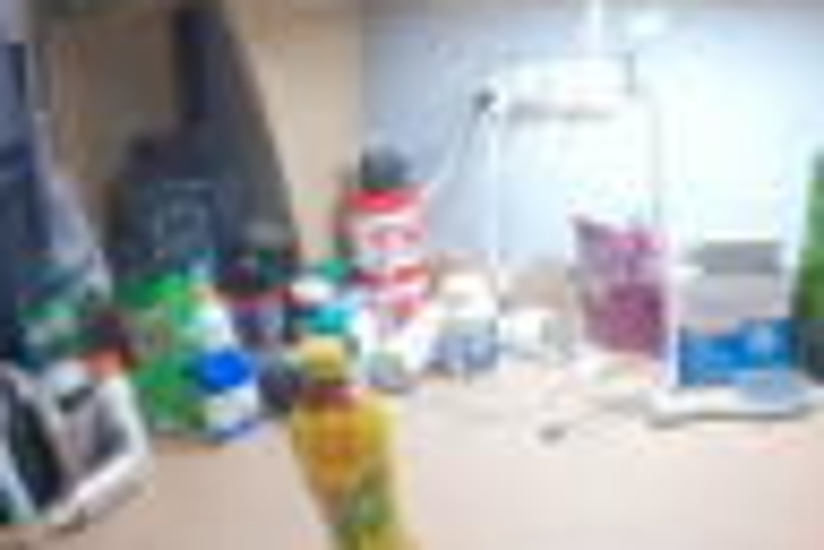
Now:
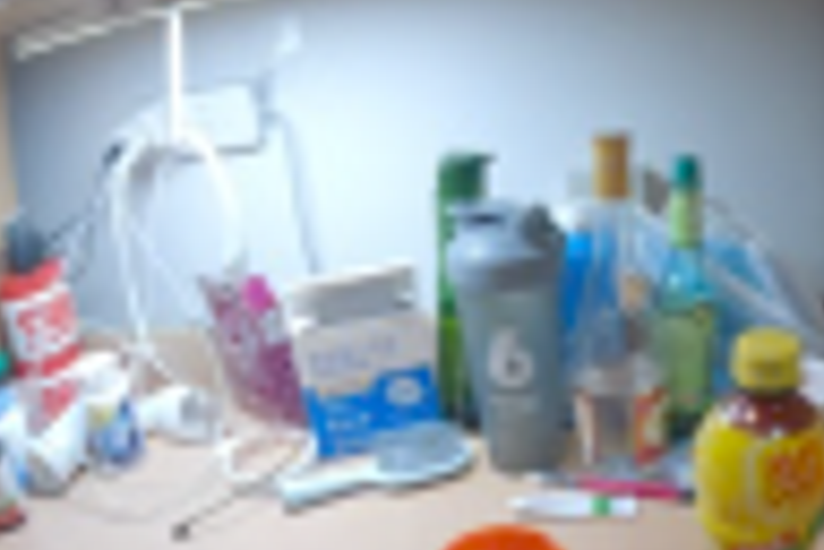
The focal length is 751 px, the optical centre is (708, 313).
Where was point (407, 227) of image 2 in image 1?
[750, 201]
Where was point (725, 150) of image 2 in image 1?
out of view
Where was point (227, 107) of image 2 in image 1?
[599, 76]
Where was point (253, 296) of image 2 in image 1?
[636, 243]
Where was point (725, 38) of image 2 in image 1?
out of view
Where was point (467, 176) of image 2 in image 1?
out of view
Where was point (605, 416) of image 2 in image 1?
out of view
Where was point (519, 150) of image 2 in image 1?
out of view
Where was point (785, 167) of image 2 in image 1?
out of view
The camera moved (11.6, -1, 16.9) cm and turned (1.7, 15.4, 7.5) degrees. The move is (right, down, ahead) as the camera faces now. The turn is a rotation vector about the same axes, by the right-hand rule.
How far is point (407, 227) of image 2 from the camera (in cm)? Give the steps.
Match in image 1: (750, 201)
Lens distortion: too large to triangulate
Depth by eye: about 80.7 cm
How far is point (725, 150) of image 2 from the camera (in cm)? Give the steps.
Match in image 1: out of view, so can't triangulate
Depth by eye: about 84.0 cm
